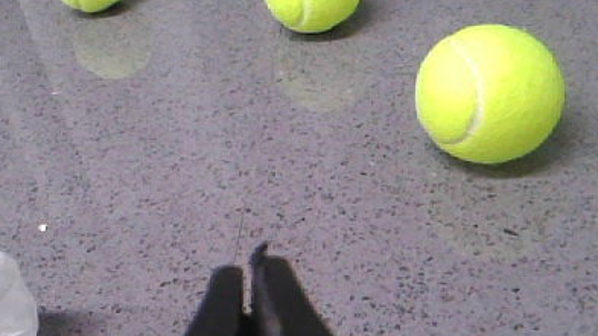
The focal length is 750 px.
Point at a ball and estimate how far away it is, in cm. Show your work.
Location: (489, 81)
Endpoints: (490, 25), (490, 163)
Apparent size = 163 - 25 = 138 px
True size ≈ 6.5 cm
Distance from the camera = focal length * true size / apparent size = 750 * 6.5 / 138 = 35.3 cm
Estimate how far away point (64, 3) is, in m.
0.65
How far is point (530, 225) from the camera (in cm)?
32.9
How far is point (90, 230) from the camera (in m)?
0.39
